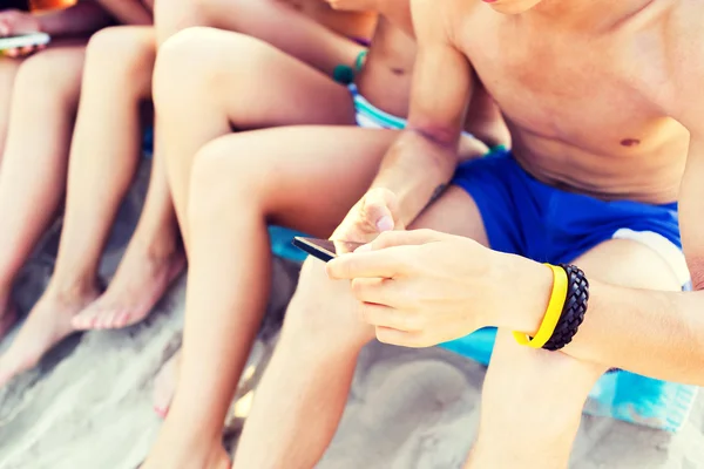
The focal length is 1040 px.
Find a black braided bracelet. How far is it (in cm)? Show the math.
Location: (570, 308)
Edges: (557, 349), (581, 270)
Size in pixels = √((581 - 557)² + (349 - 270)²) = 83 px
Real size ≈ 6.7 cm
Distance = focal length · real size / size in pixels = 1040 · 6.7 / 83 = 84.0 cm
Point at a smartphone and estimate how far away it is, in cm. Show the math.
Location: (324, 247)
Edges: (293, 244), (361, 245)
Size in pixels = √((361 - 293)² + (245 - 244)²) = 68 px
Real size ≈ 5.5 cm
Distance = focal length · real size / size in pixels = 1040 · 5.5 / 68 = 84.1 cm
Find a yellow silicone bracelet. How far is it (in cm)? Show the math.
Location: (549, 312)
Edges: (533, 347), (566, 272)
Size in pixels = √((566 - 533)² + (347 - 272)²) = 82 px
Real size ≈ 6.6 cm
Distance = focal length · real size / size in pixels = 1040 · 6.6 / 82 = 83.7 cm
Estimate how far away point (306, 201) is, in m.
1.125
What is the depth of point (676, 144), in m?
1.022
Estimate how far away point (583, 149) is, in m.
1.056
